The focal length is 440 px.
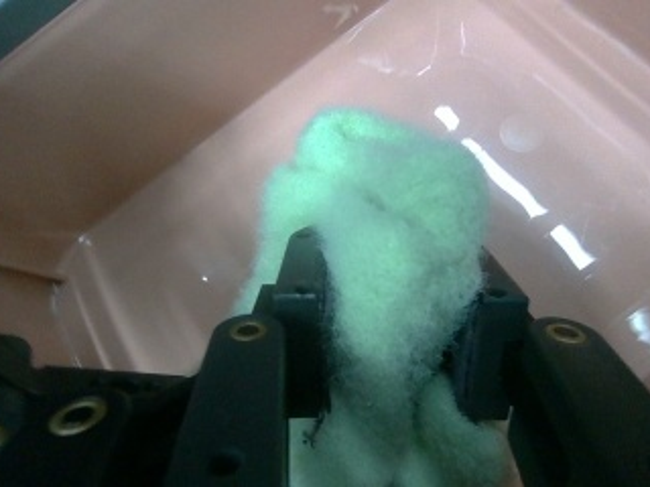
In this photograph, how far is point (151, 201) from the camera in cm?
19.5

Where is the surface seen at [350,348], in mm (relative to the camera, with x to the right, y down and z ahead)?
(5, 19, 79)

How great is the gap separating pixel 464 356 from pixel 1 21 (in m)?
0.147

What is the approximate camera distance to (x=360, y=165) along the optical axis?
0.088 metres

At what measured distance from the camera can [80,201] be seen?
18.2cm

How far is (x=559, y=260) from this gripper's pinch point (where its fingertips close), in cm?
8.1

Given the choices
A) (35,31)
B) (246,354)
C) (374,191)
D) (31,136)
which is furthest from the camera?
(31,136)

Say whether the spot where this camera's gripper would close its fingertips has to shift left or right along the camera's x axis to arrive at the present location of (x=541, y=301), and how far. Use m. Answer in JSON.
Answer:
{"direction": "right", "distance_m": 0.063}

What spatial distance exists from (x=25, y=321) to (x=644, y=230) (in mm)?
231

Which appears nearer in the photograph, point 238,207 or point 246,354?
point 246,354

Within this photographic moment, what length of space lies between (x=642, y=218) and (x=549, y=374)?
120 millimetres

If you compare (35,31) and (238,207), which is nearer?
(35,31)

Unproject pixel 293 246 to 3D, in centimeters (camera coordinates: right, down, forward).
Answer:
(-0.6, 0.1, 9.0)

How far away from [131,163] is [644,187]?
0.638 ft

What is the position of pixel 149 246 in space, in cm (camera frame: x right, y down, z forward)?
(-7.5, 0.1, 19.0)

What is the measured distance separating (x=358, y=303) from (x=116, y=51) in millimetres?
122

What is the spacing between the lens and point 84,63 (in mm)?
141

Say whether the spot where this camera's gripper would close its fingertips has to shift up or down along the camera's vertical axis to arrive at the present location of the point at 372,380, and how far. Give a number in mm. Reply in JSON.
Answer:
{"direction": "down", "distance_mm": 18}

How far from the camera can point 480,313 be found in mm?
74

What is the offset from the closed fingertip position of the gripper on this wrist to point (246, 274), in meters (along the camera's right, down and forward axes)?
(-0.043, 0.006, 0.066)

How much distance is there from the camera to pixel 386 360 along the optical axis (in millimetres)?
78

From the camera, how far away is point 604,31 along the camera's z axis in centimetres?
16.6

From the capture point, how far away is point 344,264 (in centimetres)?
8.2

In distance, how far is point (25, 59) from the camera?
0.132m

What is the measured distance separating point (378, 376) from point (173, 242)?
134mm

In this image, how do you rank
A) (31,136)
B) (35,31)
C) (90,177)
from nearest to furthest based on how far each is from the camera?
(35,31) → (31,136) → (90,177)
